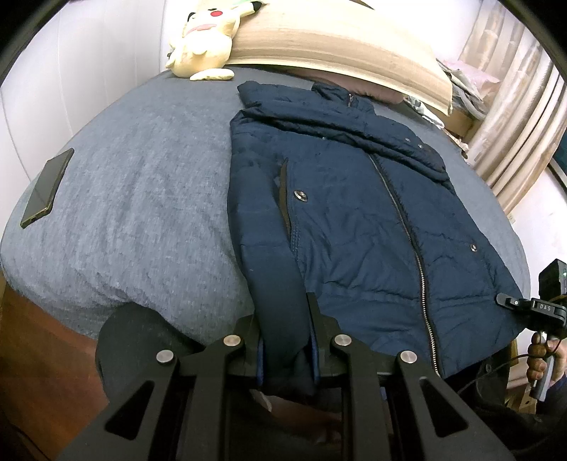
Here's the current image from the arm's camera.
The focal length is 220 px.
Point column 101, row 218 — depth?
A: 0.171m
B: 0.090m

A: 0.171m

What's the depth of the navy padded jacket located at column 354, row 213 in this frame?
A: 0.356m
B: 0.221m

B: 0.221m

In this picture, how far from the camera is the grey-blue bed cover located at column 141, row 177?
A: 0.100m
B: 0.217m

B: 0.217m

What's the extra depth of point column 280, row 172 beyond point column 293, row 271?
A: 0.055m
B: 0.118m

B: 0.118m

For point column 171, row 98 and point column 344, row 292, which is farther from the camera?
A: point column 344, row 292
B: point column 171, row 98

B: point column 171, row 98

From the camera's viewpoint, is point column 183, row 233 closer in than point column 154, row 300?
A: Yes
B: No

B: No

